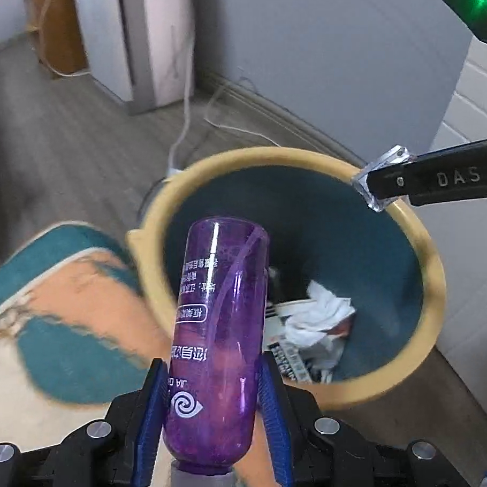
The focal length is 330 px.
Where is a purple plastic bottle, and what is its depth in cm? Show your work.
Location: (217, 338)
Opposite edges: (169, 382), (256, 390)
Span in the image = √((256 - 169)² + (390 - 382)²) = 87 px
Real span ≈ 2.9 cm
Distance = focal length · real span / span in the image = 330 · 2.9 / 87 = 11.0 cm
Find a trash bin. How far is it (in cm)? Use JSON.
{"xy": [426, 252], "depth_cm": 25.2}
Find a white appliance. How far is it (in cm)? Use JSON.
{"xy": [139, 12], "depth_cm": 61.2}
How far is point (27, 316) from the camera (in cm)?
24.4
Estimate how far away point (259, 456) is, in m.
0.190
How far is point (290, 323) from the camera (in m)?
0.394
